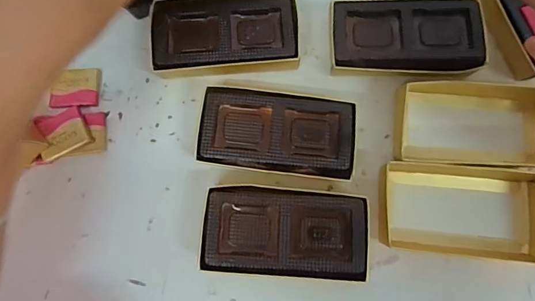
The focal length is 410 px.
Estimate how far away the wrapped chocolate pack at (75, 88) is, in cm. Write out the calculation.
Opposite edges: (51, 89), (101, 89)
Physical size ~ 4.1 cm
Apparent size = 101 - 51 = 50 px
Depth = focal length * physical size / apparent size = 410 * 4.1 / 50 = 33.6 cm
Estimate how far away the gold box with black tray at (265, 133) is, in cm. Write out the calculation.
Opposite edges: (199, 124), (355, 144)
Physical size ~ 12.1 cm
Apparent size = sqrt((355 - 199)**2 + (144 - 124)**2) = 157 px
Depth = focal length * physical size / apparent size = 410 * 12.1 / 157 = 31.6 cm
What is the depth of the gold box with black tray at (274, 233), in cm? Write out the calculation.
Opposite edges: (202, 226), (368, 238)
Physical size ~ 12.0 cm
Apparent size = sqrt((368 - 202)**2 + (238 - 226)**2) = 166 px
Depth = focal length * physical size / apparent size = 410 * 12.0 / 166 = 29.6 cm
